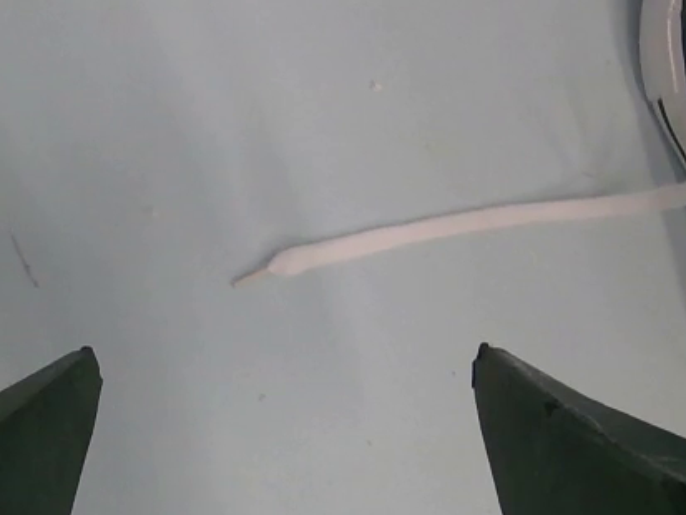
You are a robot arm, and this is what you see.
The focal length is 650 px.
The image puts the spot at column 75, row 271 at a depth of 29 centimetres.
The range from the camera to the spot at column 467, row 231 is 32 centimetres.
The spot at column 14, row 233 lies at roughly 28 centimetres from the camera.
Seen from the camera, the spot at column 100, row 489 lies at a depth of 29 centimetres.
